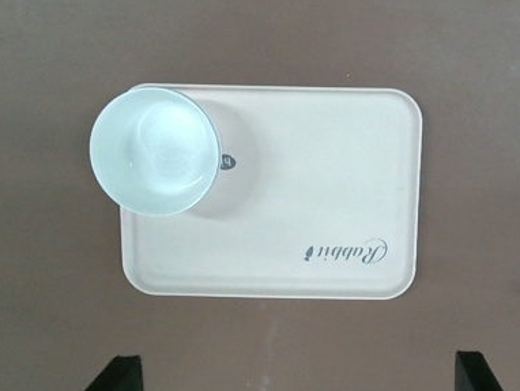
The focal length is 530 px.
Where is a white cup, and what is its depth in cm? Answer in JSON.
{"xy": [154, 143], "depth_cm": 52.4}
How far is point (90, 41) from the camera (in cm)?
52.8
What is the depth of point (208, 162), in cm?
51.3
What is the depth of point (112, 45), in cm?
52.8
